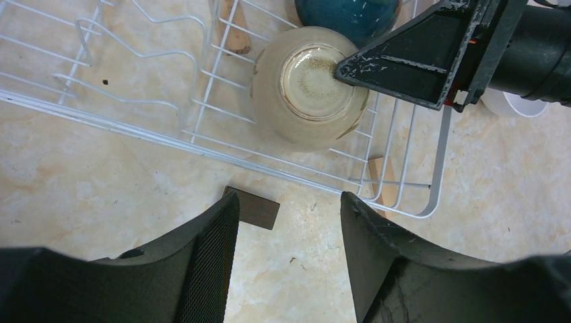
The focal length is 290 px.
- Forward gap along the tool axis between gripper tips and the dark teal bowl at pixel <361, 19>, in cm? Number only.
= 20.5
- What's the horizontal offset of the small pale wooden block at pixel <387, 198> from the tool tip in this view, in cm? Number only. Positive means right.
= +11.9
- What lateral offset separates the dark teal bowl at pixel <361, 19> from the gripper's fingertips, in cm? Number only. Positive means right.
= +6.9
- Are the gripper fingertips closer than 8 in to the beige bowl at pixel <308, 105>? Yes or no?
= Yes
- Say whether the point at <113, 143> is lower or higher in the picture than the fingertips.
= Higher
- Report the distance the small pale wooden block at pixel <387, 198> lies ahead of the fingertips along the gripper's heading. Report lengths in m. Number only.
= 0.115
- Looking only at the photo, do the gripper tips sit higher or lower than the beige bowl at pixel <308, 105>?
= Lower
